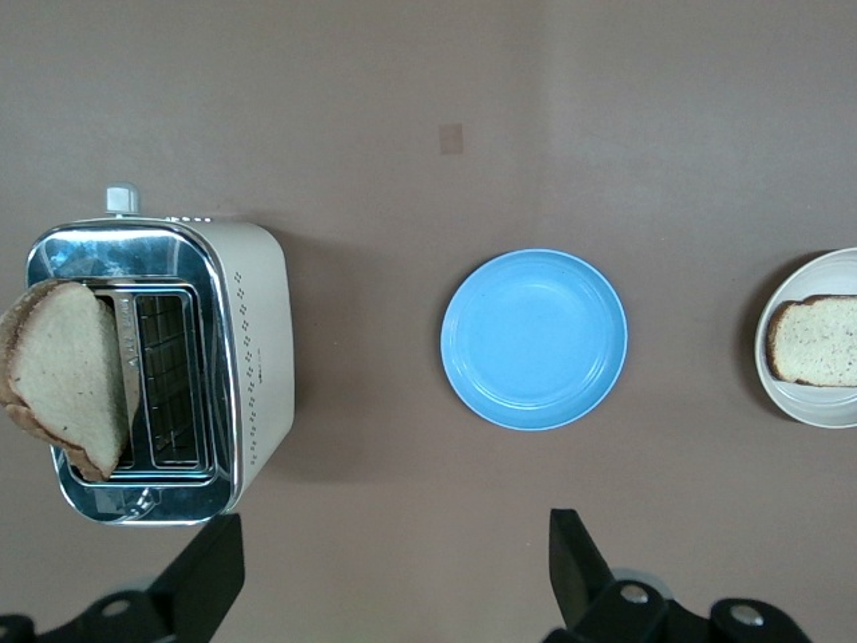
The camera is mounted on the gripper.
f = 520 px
Query: How far forward until the jaws are level with the bread slice located at (60, 367)?
Result: 19.3 centimeters
Query: How far forward until the jaws are level with the toaster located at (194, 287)?
Result: 22.7 centimeters
Query: How far forward until the jaws are level with the plate located at (533, 334)?
Result: 40.6 centimeters
Query: Do you need to move left to be aligned with the plate located at (533, 334)? Answer yes or no.
Result: No
Query: Left of the end effector or right of it, where's the bread slice located at (60, 367)?
Result: Left
Query: Looking at the image, is the toaster situated on the gripper's left or right?
Result: Left
